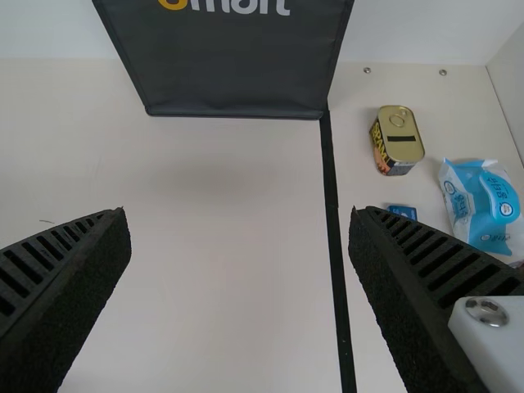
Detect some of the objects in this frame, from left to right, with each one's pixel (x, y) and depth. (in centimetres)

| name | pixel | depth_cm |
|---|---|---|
| black fabric bin | [219, 58] | 43.4 |
| spam can | [395, 140] | 47.0 |
| small blue box | [410, 213] | 45.0 |
| blue wet wipes pack | [483, 207] | 41.5 |

